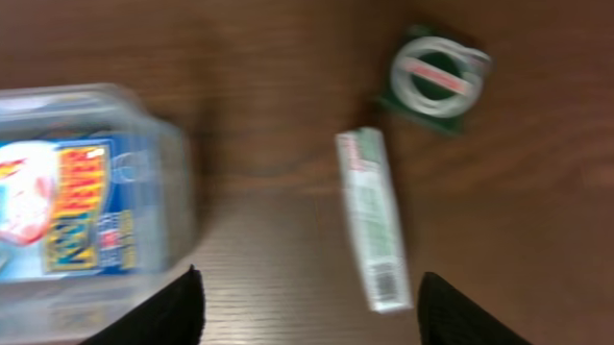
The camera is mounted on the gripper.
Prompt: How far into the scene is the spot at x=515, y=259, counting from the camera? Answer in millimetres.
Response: 268mm from the camera.

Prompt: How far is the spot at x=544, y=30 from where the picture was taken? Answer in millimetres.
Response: Roughly 263mm from the viewpoint.

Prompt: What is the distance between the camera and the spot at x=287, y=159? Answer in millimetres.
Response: Its depth is about 273mm.

